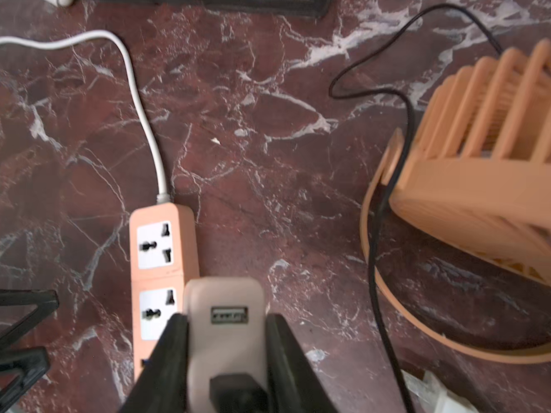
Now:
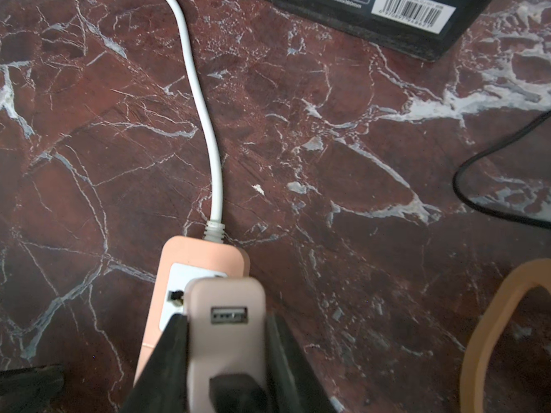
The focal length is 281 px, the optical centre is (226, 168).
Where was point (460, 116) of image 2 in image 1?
[345, 51]
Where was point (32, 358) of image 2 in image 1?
[90, 289]
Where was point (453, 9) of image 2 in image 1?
out of view
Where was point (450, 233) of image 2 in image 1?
[345, 134]
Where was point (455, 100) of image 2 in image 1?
[341, 41]
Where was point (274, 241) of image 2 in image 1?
[231, 172]
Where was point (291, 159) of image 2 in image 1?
[234, 114]
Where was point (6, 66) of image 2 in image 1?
[33, 106]
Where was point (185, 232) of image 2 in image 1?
[172, 183]
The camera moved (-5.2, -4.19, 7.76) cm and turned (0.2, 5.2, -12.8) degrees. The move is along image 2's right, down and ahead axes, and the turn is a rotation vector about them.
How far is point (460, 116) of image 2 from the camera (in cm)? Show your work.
Match in image 1: (345, 51)
Lens distortion: small, but non-square pixels can throw off triangulation
Depth ≈ 18.6 cm
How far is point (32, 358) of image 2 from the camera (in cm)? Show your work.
Match in image 1: (90, 289)
Lens distortion: small, but non-square pixels can throw off triangulation
Depth ≈ 19.0 cm
